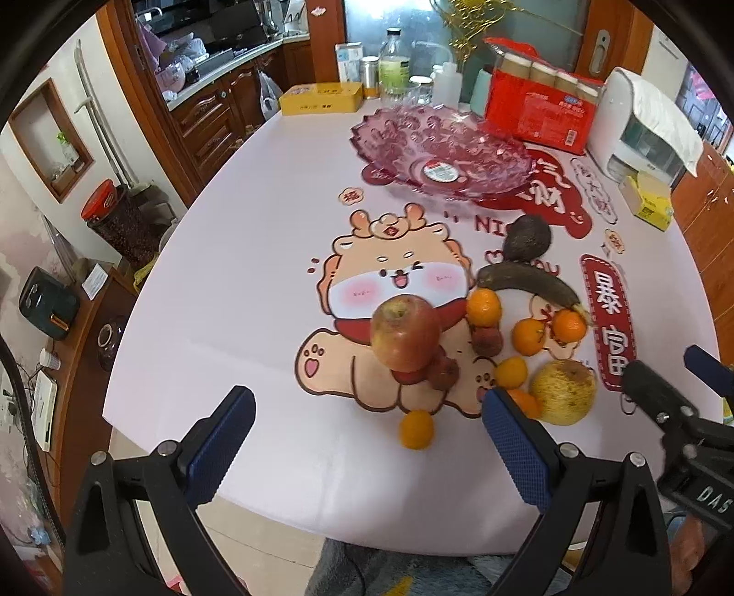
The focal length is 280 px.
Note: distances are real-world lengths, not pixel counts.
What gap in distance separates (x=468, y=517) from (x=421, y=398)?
0.435 feet

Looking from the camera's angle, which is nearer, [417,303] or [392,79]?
[417,303]

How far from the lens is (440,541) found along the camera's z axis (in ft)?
0.63

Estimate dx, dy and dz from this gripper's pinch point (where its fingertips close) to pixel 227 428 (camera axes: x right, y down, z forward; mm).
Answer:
(-48, 6, -47)

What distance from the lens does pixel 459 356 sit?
273 millimetres

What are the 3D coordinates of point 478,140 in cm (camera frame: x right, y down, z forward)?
(19.6, -29.6, 39.6)

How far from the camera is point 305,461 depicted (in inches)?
9.20

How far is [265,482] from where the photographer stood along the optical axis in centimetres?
22.4

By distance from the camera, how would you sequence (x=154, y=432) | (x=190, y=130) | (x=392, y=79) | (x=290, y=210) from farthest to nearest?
1. (x=190, y=130)
2. (x=392, y=79)
3. (x=290, y=210)
4. (x=154, y=432)

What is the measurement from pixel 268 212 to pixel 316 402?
274 millimetres

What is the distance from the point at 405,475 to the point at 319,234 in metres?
0.29

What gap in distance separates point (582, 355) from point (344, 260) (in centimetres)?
31.7

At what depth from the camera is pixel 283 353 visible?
0.924ft

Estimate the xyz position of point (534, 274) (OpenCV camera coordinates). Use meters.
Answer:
(0.192, -0.041, 0.278)

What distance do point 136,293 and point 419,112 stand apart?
1373mm

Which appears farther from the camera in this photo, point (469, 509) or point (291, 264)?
point (291, 264)

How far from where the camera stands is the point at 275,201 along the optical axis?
0.38m

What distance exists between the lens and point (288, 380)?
26.9cm

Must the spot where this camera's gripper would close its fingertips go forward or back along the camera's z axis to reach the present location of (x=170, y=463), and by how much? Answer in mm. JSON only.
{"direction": "back", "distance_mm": 73}

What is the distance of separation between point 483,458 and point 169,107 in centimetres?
148.5

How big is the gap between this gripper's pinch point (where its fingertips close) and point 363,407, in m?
0.14

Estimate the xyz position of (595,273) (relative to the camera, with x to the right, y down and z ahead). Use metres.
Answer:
(0.343, -0.057, 0.315)

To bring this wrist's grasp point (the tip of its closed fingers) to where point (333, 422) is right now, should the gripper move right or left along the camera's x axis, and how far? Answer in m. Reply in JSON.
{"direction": "left", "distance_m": 0.029}

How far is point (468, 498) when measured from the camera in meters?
0.21

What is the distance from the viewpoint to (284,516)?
0.685 ft

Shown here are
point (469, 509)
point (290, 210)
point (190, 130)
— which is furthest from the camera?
point (190, 130)
